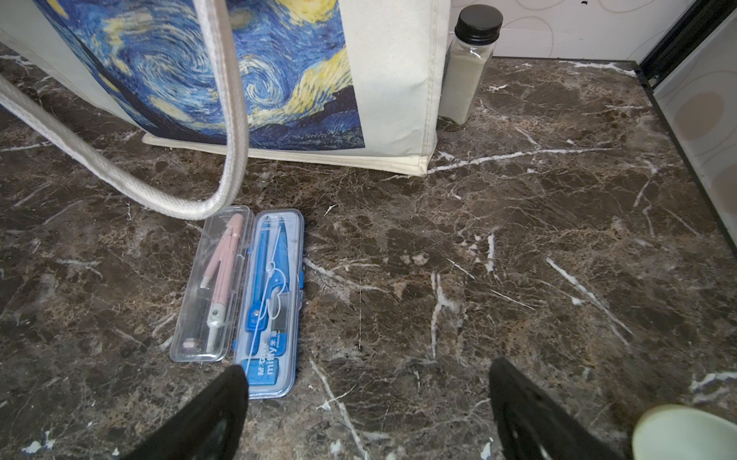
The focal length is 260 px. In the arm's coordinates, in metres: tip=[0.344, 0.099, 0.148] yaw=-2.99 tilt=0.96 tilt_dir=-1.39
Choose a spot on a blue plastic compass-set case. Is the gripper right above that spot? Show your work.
Blue plastic compass-set case: at (265, 304)
Spot straight below the gripper: (373, 377)
Offset right in the picture ≈ -0.095 m
Offset up in the picture ≈ 0.052 m
Picture right, in the arm's axes = (cos(yaw), sin(yaw)) = (cos(-2.99), sin(-2.99)) = (-0.989, -0.151)
Picture up, in the arm's axes = (-sin(yaw), cos(yaw)) = (0.151, -0.989)
Move = offset right × picture right + offset up × picture up = -0.095 × (-0.989, -0.151) + 0.052 × (0.151, -0.989) = (0.102, -0.037) m
New position = tip + move = (0.344, 0.099) + (0.102, -0.037) = (0.446, 0.062) m
Distance to move = √(0.102² + (-0.037)²) = 0.109 m
Lined up (within 0.02 m)? 0.109 ≥ 0.02, so no
